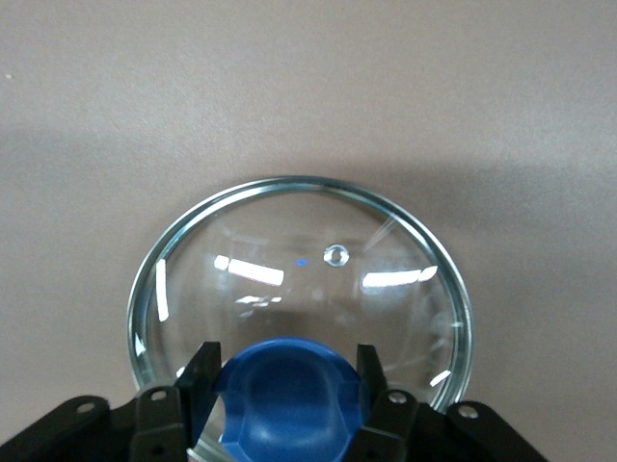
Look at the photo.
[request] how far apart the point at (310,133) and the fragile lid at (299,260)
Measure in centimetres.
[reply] 6.2 centimetres.
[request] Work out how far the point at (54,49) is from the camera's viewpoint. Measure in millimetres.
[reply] 176 millimetres.
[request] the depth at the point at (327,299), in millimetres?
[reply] 188 millimetres.
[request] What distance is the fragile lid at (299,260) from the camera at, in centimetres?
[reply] 18.5 centimetres.
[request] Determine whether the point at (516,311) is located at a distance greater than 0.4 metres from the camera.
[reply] No.
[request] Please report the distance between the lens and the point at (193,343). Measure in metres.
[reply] 0.197 metres.
